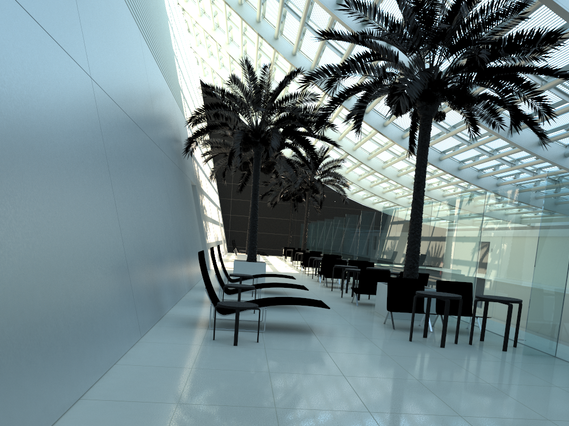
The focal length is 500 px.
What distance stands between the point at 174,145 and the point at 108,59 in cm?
691

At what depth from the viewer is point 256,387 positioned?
4.60 metres

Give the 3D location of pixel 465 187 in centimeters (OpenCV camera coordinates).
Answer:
(912, -122, 2590)

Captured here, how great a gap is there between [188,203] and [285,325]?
27.3 ft

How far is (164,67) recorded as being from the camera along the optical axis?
15.7 m

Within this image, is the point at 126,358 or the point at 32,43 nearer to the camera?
the point at 32,43

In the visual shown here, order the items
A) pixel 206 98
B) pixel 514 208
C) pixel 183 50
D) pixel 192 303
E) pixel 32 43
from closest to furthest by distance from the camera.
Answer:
pixel 32 43 < pixel 514 208 < pixel 192 303 < pixel 183 50 < pixel 206 98

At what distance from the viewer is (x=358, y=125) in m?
9.35

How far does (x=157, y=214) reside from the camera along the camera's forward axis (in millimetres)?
9473

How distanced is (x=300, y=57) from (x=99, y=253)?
18471 millimetres

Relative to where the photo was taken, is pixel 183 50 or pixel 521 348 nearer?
pixel 521 348

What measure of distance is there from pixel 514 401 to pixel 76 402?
4090mm

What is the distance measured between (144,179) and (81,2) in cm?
286

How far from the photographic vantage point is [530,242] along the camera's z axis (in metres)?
8.27

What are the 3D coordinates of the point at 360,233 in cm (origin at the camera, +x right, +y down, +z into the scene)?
(279, 77, 1849)

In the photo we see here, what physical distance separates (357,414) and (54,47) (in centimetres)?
454

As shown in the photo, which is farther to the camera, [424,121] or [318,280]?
[318,280]

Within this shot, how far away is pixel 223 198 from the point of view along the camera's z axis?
40.5 metres

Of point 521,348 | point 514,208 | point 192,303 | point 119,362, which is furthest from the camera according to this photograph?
point 192,303

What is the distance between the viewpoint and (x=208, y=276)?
815 centimetres

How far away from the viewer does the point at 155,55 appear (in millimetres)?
13842

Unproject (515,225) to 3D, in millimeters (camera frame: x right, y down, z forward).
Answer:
(4017, 227, 8796)

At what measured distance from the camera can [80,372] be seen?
407cm
